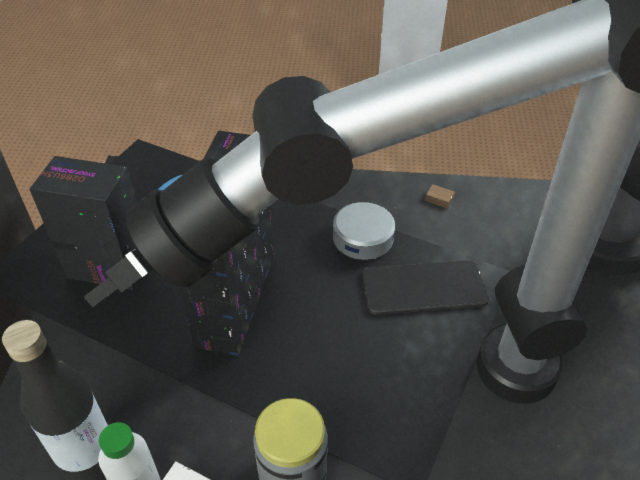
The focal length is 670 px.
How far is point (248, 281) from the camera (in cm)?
79.5
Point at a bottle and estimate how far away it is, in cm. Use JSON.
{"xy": [57, 403], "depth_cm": 58.9}
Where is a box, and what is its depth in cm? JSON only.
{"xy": [85, 215], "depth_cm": 78.4}
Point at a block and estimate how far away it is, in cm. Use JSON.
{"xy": [439, 196], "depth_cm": 98.2}
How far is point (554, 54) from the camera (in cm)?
45.7
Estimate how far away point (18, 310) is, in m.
1.182
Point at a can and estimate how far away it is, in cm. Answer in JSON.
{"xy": [363, 230], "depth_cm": 90.2}
